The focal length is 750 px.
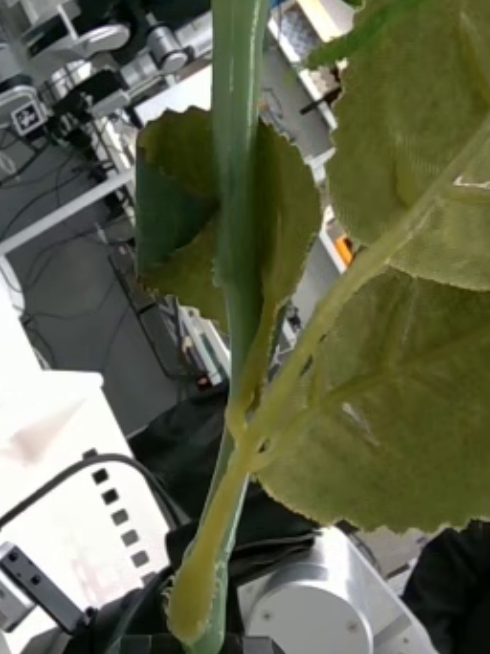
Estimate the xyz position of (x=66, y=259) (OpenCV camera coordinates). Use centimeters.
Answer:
(-95.1, -36.4, 393.5)

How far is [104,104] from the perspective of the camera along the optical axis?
7.015 feet

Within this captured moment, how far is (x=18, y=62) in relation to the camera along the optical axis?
2142mm

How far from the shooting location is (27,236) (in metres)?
2.817

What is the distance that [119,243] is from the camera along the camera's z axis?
4771mm

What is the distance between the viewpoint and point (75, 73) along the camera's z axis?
7.193 feet

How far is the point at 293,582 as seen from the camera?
38.0 cm

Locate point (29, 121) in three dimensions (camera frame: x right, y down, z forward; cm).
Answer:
(-62.8, -60.3, 212.9)

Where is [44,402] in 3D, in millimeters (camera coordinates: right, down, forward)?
(-203, 76, 757)

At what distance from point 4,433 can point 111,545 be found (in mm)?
175

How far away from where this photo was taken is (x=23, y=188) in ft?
11.962

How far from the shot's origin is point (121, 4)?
6.945ft

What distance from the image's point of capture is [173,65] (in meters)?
2.176
